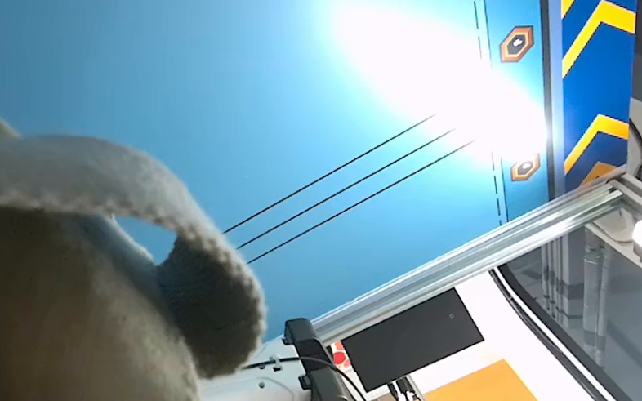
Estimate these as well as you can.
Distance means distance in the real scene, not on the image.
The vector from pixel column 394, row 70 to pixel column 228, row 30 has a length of 0.223 metres.
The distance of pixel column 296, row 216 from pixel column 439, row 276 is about 0.273 metres.
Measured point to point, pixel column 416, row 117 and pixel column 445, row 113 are 0.040 metres apart.
